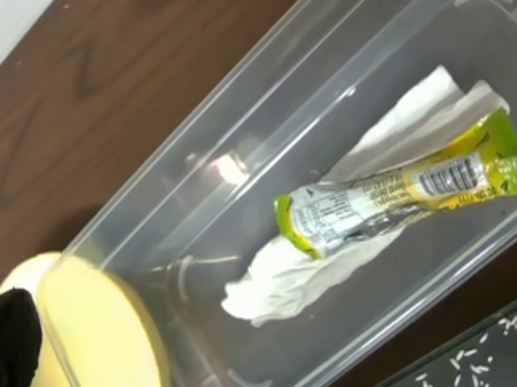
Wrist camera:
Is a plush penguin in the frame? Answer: No.
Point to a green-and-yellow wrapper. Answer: 407,188
